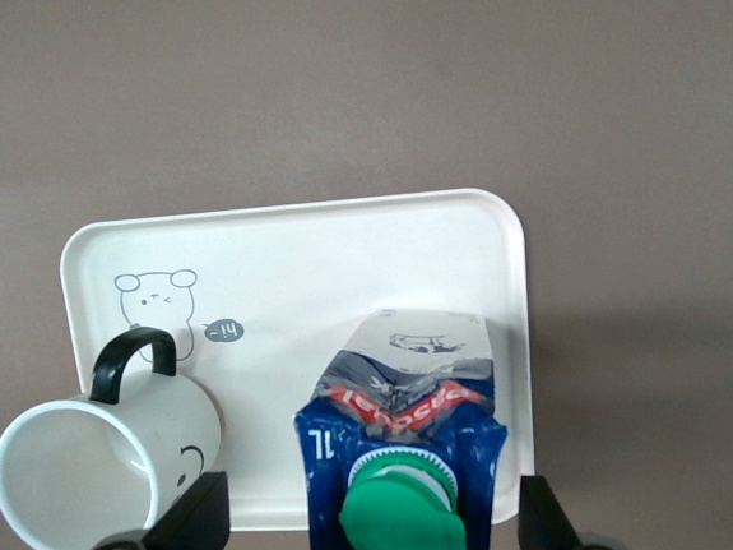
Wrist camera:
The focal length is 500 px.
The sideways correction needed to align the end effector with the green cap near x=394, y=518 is 0.006m to the right.
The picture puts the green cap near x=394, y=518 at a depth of 0.129m.
